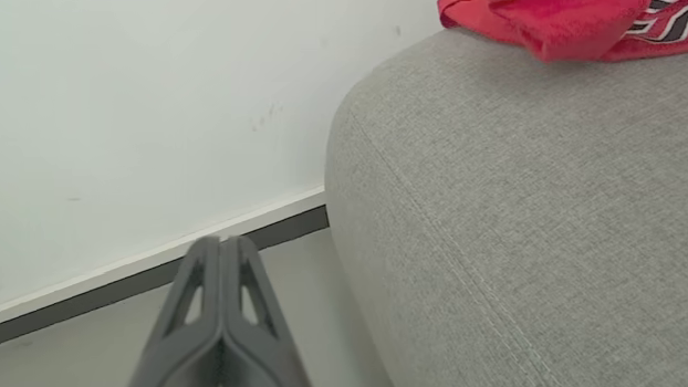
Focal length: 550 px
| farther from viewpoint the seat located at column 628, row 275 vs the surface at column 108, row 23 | surface at column 108, row 23 |
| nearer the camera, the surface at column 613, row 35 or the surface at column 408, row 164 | surface at column 613, row 35 |
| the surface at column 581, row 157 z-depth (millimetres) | 295 |
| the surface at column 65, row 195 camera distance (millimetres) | 697 |
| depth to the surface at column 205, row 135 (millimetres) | 713 |
